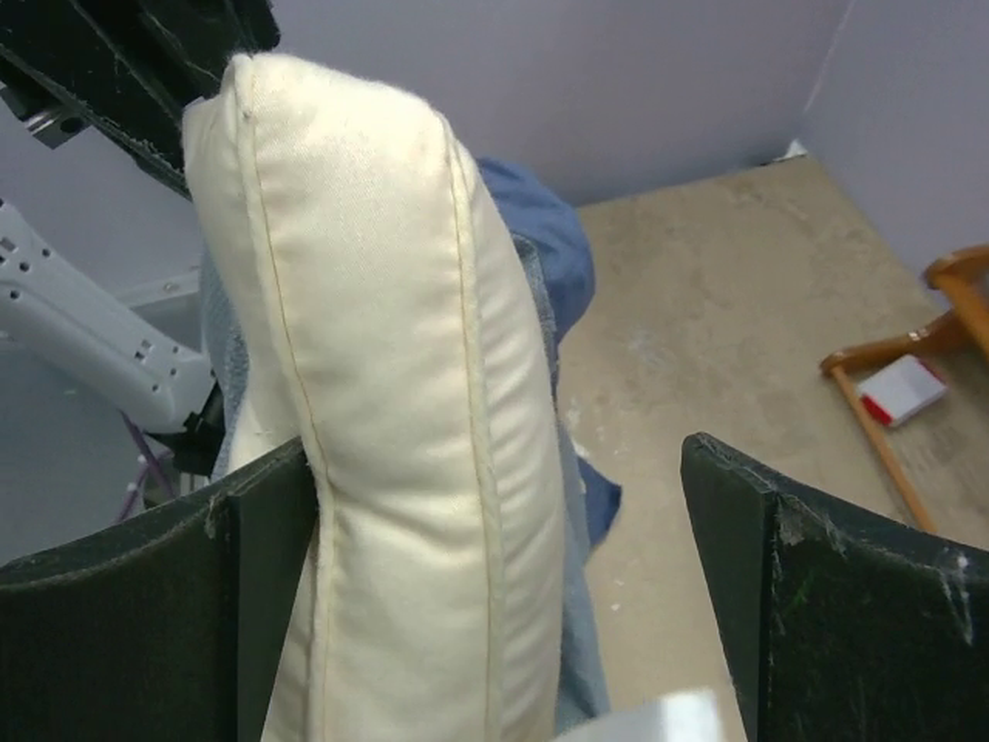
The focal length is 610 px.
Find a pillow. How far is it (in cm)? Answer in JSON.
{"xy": [359, 238], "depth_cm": 11.1}
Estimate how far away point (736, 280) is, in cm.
72.6
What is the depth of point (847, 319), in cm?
68.9
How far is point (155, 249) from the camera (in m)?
0.723
